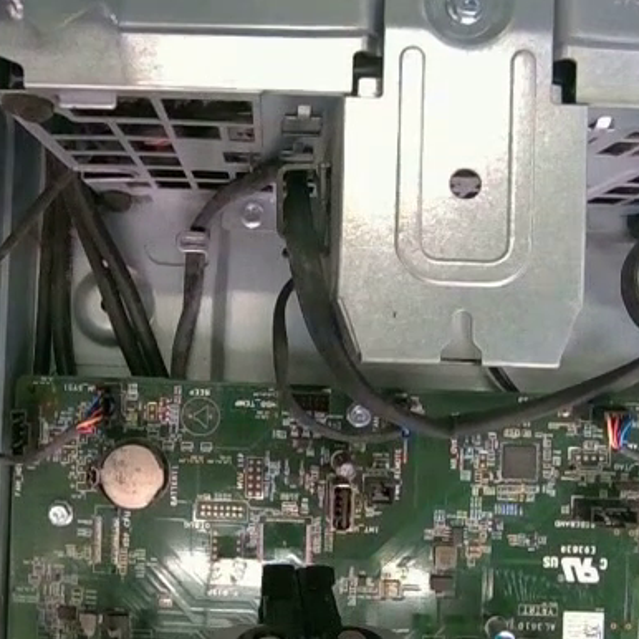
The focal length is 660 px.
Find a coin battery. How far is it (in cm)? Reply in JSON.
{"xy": [129, 474], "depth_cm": 20.4}
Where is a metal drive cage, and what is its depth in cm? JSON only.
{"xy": [461, 181], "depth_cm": 13.0}
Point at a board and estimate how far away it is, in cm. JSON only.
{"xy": [514, 515], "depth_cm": 20.9}
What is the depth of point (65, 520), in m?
0.209
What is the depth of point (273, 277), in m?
0.225
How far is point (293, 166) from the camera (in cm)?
14.9
